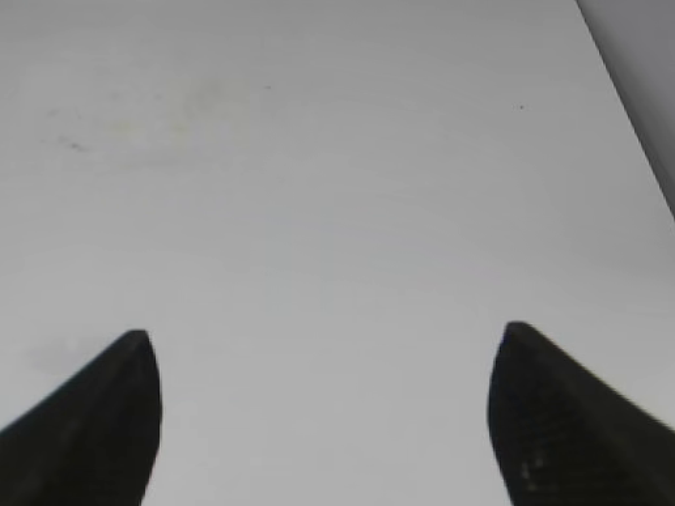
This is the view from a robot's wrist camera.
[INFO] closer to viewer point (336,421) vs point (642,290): Point (336,421)
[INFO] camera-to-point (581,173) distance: 45.3 cm
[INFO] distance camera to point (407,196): 42.5 cm
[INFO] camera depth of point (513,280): 39.1 cm
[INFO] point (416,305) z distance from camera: 37.4 cm
